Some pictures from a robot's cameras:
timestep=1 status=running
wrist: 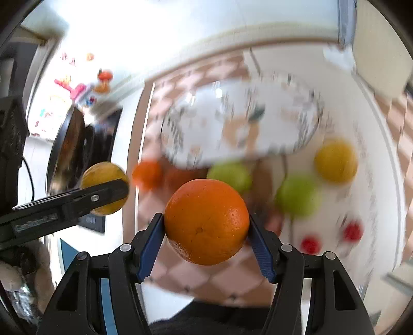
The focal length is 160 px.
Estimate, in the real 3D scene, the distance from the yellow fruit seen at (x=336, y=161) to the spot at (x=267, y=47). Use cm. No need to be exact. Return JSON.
{"estimate_cm": 32}
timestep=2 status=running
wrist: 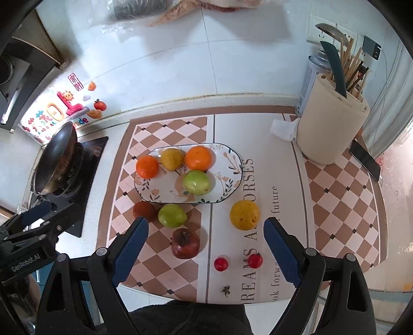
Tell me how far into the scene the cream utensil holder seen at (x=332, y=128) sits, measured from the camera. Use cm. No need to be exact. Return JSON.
{"estimate_cm": 25}
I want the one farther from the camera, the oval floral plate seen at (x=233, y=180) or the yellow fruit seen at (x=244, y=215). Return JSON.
{"estimate": "oval floral plate"}
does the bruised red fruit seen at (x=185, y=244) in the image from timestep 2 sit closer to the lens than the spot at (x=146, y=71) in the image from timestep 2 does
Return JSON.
{"estimate": true}
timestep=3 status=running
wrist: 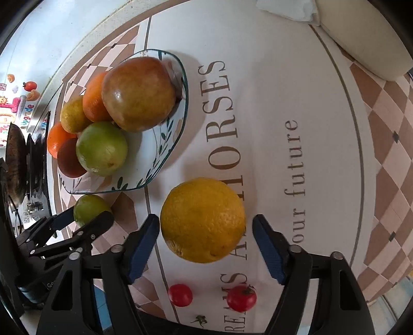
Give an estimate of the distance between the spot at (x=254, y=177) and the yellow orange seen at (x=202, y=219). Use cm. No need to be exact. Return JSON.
{"estimate_cm": 7}
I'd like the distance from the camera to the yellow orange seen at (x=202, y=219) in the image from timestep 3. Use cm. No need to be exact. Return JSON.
{"estimate_cm": 9}
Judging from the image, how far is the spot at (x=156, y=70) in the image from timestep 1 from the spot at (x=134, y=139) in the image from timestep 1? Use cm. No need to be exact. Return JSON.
{"estimate_cm": 22}
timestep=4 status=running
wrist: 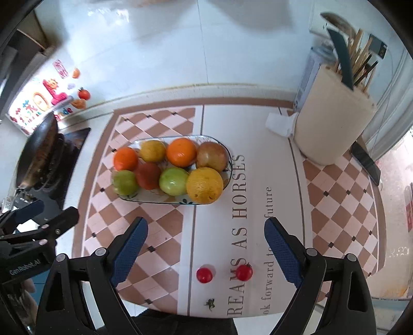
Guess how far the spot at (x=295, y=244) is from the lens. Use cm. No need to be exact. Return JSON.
{"estimate_cm": 7}
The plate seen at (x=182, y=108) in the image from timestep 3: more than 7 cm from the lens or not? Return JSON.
{"estimate": true}
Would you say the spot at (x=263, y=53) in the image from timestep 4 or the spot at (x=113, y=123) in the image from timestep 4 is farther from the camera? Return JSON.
{"estimate": "spot at (x=113, y=123) in the image from timestep 4"}
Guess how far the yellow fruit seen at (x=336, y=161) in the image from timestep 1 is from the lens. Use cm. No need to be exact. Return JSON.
{"estimate_cm": 14}
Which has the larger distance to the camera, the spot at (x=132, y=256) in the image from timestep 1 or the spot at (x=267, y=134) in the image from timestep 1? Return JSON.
{"estimate": "spot at (x=267, y=134) in the image from timestep 1"}
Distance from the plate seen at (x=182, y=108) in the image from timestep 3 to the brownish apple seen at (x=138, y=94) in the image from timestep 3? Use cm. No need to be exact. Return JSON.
{"estimate_cm": 4}
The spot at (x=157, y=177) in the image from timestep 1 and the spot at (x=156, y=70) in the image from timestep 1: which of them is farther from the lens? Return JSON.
{"estimate": "spot at (x=156, y=70) in the image from timestep 1"}
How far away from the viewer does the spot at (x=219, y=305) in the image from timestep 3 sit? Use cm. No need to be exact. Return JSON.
{"estimate_cm": 15}
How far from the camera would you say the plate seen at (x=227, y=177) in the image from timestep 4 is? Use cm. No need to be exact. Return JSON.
{"estimate_cm": 31}
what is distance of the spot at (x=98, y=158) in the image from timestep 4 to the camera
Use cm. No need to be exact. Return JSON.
{"estimate_cm": 40}
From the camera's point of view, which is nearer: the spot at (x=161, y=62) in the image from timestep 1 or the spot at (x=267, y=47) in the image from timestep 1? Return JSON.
{"estimate": "spot at (x=267, y=47) in the image from timestep 1"}
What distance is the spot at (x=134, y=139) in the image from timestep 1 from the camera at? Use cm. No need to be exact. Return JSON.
{"estimate_cm": 36}
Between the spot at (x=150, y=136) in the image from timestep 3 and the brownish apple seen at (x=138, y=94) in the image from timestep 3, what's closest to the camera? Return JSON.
{"estimate": "brownish apple seen at (x=138, y=94) in the image from timestep 3"}
